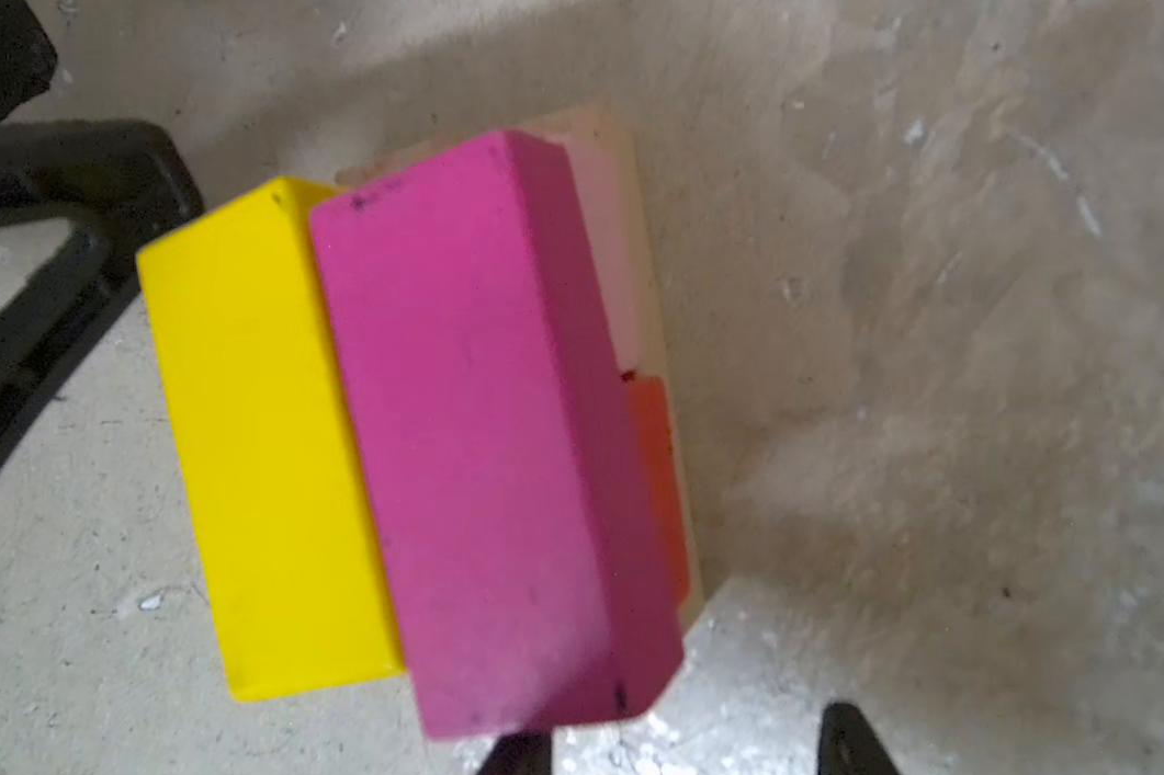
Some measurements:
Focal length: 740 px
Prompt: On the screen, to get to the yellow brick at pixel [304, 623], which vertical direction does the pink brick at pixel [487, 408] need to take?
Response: down

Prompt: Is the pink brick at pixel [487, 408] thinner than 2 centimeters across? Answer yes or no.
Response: no

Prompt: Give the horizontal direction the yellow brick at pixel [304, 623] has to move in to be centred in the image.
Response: right

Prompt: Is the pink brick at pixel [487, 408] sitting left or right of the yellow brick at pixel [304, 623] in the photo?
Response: right

